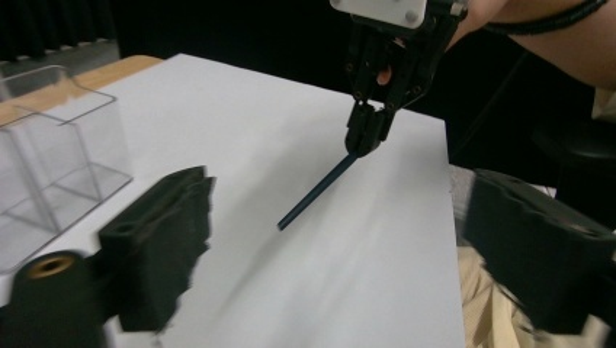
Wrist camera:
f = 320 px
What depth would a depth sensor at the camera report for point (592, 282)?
64mm.
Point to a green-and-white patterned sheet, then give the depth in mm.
Not in the image.
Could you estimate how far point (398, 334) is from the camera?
227mm.
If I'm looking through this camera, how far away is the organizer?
225mm.
